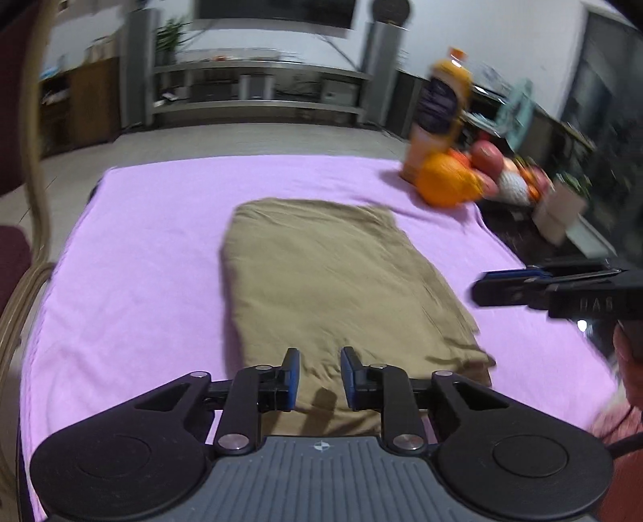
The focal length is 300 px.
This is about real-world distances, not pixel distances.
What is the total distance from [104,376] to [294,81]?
242.4cm

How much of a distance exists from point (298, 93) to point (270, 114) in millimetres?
285

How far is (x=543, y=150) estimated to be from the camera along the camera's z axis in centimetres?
174.5

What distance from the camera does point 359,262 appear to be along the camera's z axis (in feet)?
0.954

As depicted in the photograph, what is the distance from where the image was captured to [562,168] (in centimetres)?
195.6

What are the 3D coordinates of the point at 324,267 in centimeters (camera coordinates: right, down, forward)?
(0.0, -1.6, 27.7)

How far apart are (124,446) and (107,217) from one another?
413 mm

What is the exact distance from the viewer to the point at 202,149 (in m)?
1.519

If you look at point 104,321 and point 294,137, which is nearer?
point 104,321

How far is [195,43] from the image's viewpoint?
1.508m

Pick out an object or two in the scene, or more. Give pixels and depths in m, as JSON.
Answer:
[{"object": "purple tablecloth", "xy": [140, 240], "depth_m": 0.316}, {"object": "purple cloth", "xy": [140, 261], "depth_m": 0.291}]

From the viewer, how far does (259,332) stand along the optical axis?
19.9 centimetres

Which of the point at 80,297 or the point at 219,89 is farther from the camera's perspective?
the point at 219,89

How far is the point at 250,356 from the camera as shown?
184mm

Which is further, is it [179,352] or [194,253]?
[194,253]

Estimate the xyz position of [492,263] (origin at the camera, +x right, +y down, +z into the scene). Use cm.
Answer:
(25.9, -3.1, 40.8)

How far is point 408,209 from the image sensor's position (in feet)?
1.548

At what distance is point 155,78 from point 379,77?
5.589 ft
